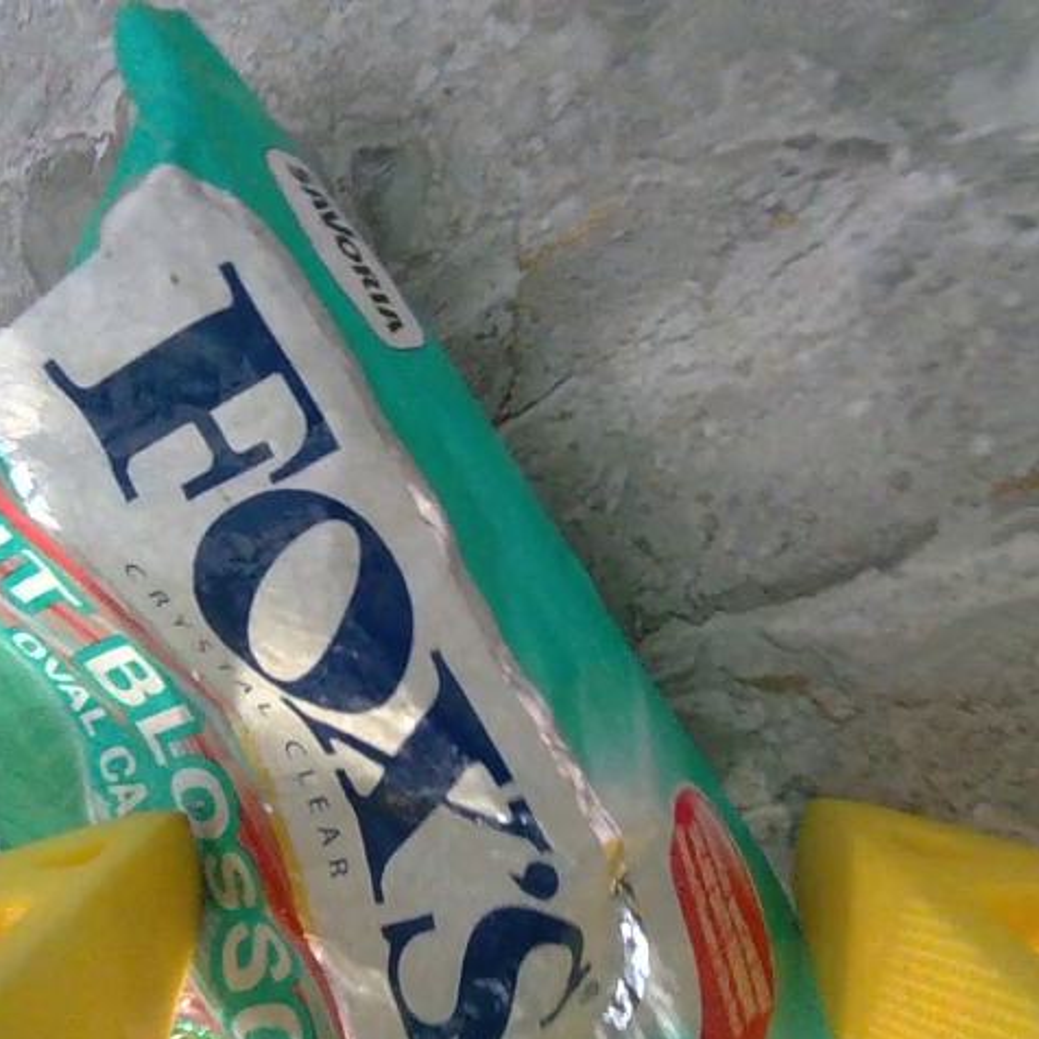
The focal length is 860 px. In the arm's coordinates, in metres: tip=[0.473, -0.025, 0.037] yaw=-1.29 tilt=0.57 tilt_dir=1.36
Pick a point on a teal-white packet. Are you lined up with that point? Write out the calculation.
Teal-white packet: at (289, 568)
Going straight down, the gripper lands at: (497, 847)
Offset right in the picture ~ -0.007 m
Offset up in the picture ~ 0.035 m
Picture right, in the arm's axes = (cos(yaw), sin(yaw)) = (cos(-1.29), sin(-1.29)) = (0.277, -0.961)
Picture up, in the arm's axes = (-sin(yaw), cos(yaw)) = (0.961, 0.277)
Move = offset right * picture right + offset up * picture up = -0.007 * (0.277, -0.961) + 0.035 * (0.961, 0.277) = (0.032, 0.016) m
Goal = tip + move = (0.473, -0.025) + (0.032, 0.016) = (0.505, -0.009) m
Length of the move = sqrt(0.032**2 + 0.016**2) = 0.036 m
Lined up (within 0.02 m)? 0.036 >= 0.02, so no
